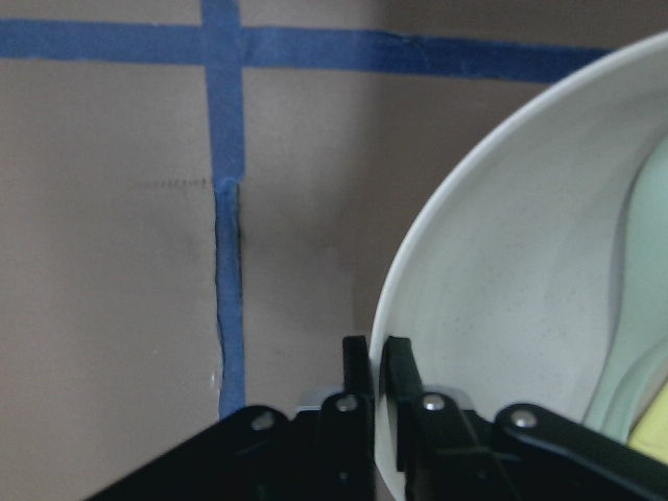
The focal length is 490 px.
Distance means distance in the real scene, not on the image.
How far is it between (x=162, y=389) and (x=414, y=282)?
103 millimetres

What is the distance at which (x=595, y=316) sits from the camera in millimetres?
167

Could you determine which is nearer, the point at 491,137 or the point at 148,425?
the point at 491,137

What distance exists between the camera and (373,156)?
0.473ft

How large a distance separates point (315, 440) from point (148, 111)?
0.331 feet

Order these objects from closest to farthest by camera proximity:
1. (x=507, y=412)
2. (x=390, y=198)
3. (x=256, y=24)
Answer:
(x=507, y=412)
(x=256, y=24)
(x=390, y=198)

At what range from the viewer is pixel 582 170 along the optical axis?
145 mm

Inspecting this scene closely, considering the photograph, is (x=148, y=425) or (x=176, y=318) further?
(x=148, y=425)

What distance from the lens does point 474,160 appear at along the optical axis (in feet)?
0.452

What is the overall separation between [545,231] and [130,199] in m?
0.129

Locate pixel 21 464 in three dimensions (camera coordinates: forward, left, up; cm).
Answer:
(19.8, 13.1, -8.8)

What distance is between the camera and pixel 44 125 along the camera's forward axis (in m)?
0.139

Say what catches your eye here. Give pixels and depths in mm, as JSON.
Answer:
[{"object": "plate", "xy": [502, 270], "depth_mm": 160}]

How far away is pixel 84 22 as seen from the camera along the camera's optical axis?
12.8 cm

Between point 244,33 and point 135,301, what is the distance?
0.094 metres

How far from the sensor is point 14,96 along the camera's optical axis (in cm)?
13.6

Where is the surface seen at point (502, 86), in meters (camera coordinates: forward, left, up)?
(0.136, -0.045, 0.045)

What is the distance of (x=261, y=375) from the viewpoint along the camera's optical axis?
179mm
